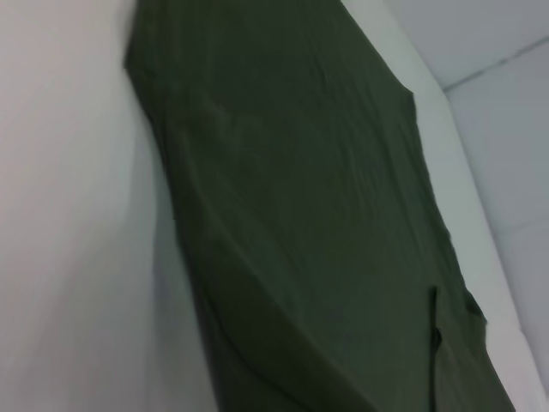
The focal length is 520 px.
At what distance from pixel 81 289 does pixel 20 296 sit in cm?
2.4

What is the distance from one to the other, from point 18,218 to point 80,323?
4.4 cm

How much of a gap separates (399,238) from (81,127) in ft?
1.19

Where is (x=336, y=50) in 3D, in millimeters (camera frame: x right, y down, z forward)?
(77, -180, 595)

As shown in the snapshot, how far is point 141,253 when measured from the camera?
23.1cm

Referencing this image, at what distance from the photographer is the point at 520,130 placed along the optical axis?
1.04 metres

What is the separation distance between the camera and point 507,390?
25.01 inches

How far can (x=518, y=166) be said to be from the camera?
39.74 inches

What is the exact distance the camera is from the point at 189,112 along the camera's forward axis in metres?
0.30

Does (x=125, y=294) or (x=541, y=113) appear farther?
(x=541, y=113)

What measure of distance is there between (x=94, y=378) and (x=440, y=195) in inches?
25.28

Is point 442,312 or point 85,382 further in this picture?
point 442,312

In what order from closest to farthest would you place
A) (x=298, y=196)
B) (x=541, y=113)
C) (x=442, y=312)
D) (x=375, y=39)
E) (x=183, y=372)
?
(x=183, y=372), (x=298, y=196), (x=442, y=312), (x=375, y=39), (x=541, y=113)

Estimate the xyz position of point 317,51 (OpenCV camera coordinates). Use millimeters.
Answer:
(50, -162, 538)

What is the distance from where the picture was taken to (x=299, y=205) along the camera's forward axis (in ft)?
1.21

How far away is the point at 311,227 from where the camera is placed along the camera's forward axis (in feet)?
1.21

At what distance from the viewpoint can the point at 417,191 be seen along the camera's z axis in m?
0.64

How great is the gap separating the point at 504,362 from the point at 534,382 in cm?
15.0

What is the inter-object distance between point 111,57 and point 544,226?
2.910 feet

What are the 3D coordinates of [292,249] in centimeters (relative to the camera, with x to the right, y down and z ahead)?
(1.5, 2.6, 33.5)

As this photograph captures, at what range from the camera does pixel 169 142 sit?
27.4 cm

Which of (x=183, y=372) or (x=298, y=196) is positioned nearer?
(x=183, y=372)

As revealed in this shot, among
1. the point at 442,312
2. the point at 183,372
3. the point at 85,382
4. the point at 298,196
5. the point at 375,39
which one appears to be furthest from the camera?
the point at 375,39
